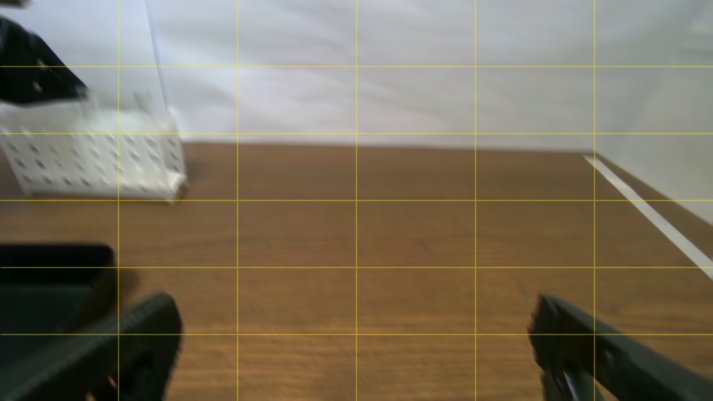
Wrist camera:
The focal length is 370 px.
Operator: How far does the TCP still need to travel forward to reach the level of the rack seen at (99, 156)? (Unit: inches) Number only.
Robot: 11.4
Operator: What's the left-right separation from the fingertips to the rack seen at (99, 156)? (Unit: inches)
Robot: 12.4 to the left
